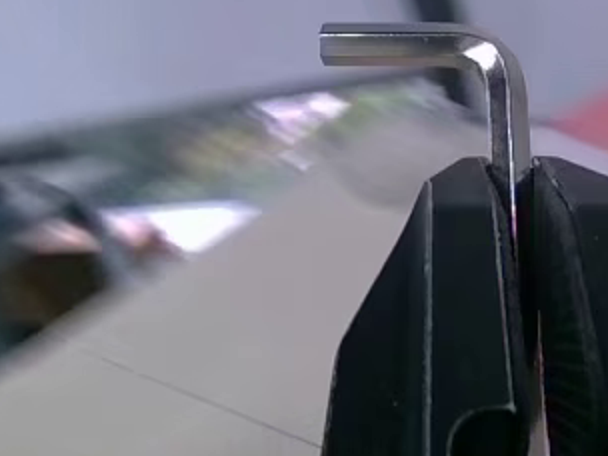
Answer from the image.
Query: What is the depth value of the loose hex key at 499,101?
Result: 9.5 cm
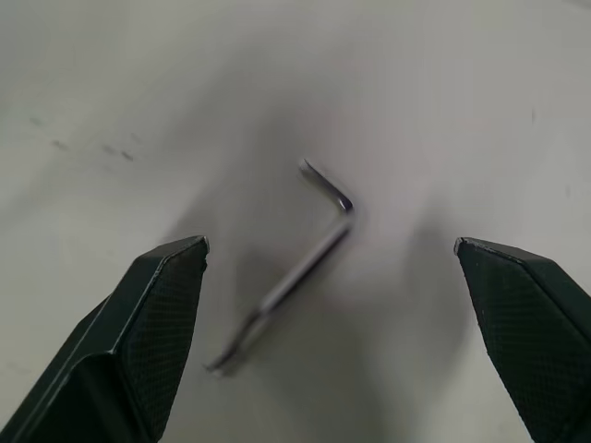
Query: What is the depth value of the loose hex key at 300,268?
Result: 11.0 cm
